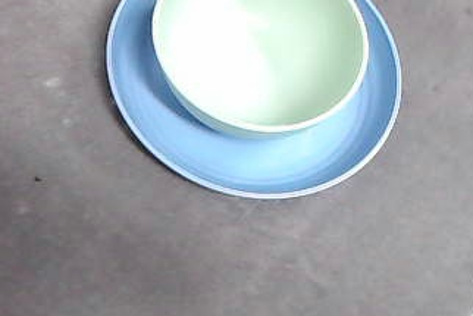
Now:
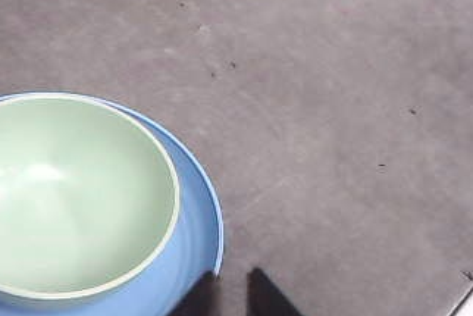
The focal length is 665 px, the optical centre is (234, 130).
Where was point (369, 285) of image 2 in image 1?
[427, 237]
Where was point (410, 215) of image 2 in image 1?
[469, 145]
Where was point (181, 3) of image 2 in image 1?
out of view
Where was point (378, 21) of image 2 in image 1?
out of view
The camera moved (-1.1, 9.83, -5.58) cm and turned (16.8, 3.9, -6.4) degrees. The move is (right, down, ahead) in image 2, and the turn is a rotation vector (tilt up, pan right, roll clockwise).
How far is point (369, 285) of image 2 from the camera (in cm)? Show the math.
Same point in image 1: (427, 237)
Lens distortion: small
Without the rotation = (427, 237) rotated by (-16.8, -3.9, 6.4) degrees = (370, 470)
Parallax in y = 470 − 285 = 185 px
Pixels from centre = 470 − 130 = 340 px
Depth = (focal length × move down − pixels from centre × move ahead) / parallax = (665 × 9.83 − 340 × (-5.58)) / 185 = (6536.95 − (-1897.2)) / 185 = 8434.15 / 185 = 45.6 cm
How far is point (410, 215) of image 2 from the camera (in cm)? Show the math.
Same point in image 1: (469, 145)
Lens distortion: small
Without the rotation = (469, 145) rotated by (-16.8, -3.9, 6.4) degrees = (416, 370)
Parallax in y = 370 − 215 = 155 px
Pixels from centre = 370 − 130 = 240 px
Depth = (focal length × move down − pixels from centre × move ahead) / parallax = (665 × 9.83 − 240 × (-5.58)) / 155 = (6536.95 − (-1339.2)) / 155 = 7876.15 / 155 = 50.8 cm
